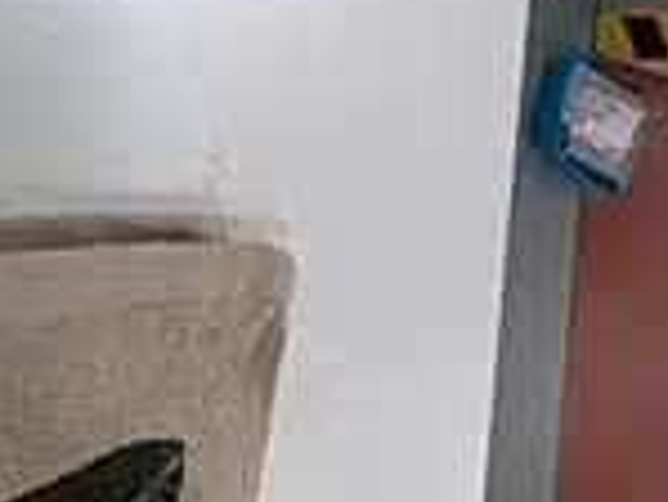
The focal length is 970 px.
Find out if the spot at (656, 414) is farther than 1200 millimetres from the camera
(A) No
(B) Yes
B
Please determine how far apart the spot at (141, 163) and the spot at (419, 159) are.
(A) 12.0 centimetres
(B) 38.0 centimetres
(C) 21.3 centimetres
A
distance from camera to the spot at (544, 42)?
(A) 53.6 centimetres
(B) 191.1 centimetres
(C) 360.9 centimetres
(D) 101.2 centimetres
B
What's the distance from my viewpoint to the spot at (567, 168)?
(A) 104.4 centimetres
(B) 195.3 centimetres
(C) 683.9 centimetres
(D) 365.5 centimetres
B
